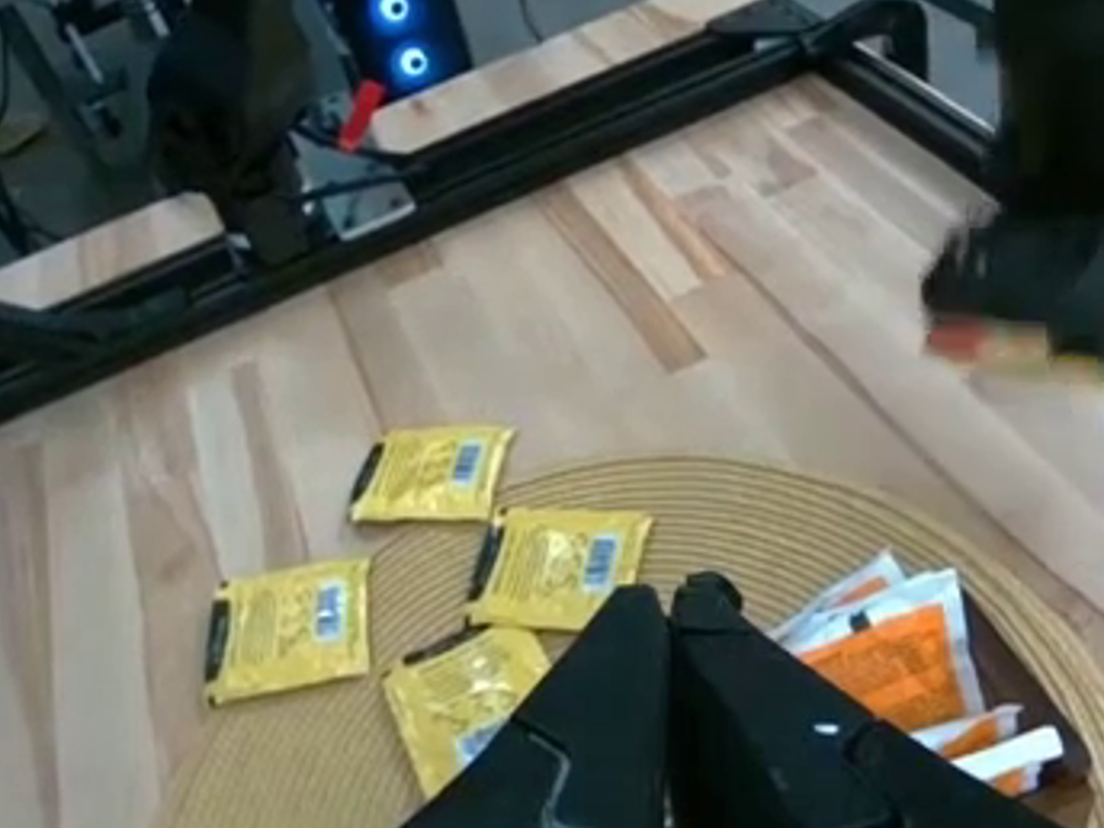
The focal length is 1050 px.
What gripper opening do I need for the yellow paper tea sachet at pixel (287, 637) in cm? 7.3 cm.
